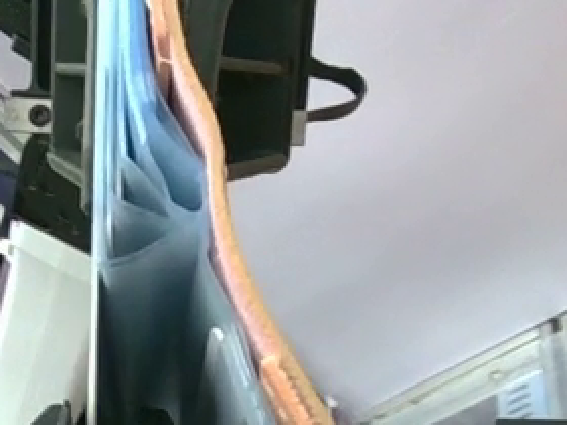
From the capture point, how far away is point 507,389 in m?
0.72

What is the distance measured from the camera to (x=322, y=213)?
0.73 metres

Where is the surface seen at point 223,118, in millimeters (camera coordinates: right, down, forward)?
(-15, -22, 210)

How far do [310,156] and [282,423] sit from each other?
613mm

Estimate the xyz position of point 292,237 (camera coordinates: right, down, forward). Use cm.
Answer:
(0.5, 2.2, 74.3)

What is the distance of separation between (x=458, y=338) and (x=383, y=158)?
18.2 cm

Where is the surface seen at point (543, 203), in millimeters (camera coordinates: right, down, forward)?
(191, -4, 697)

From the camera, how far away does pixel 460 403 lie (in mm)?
741

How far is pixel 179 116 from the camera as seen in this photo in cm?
11.6

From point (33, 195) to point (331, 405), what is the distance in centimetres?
53.8

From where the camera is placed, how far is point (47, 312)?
0.39 m

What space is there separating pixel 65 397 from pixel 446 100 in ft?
1.23

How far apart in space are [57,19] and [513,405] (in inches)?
22.45

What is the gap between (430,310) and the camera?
76.1cm

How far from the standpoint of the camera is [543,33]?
635 millimetres

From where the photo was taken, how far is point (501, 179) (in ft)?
2.27

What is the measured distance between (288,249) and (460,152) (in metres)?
0.16

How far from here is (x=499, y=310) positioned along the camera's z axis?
0.75m
